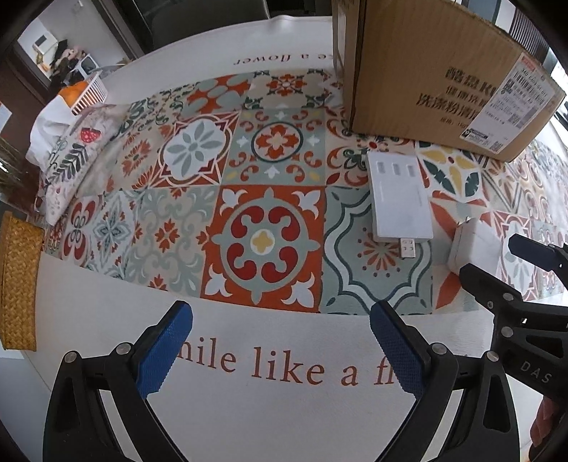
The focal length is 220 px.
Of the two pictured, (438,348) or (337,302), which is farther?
(337,302)

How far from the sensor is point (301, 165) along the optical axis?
0.629ft

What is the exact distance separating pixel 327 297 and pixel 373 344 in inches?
2.03

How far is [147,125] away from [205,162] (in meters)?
0.153

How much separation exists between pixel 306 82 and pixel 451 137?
7.18 inches

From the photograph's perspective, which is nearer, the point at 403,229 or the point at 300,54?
the point at 403,229

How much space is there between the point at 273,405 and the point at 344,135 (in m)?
0.249

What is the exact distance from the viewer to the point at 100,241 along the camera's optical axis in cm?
20.0

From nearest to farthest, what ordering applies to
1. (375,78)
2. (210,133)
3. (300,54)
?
(375,78), (210,133), (300,54)

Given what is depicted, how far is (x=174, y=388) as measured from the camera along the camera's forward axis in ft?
0.467

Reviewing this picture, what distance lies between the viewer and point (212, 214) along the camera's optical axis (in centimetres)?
18.8

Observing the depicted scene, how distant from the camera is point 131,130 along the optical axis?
0.256 meters

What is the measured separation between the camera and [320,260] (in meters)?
0.164

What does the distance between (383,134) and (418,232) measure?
10.4 centimetres

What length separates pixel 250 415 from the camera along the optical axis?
0.428 feet

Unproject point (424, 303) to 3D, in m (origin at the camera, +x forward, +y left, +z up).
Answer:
(0.142, -0.112, -0.056)

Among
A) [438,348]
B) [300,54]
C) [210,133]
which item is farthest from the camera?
[300,54]

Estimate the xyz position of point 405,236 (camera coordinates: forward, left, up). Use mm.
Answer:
(145, -89, -3)

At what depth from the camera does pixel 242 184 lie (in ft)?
0.633

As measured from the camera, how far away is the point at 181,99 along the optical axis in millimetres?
258

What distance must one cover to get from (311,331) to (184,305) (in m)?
0.092

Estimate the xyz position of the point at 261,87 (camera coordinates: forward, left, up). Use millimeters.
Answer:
(239, 29, 184)

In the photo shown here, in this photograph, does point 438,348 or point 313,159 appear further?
point 313,159
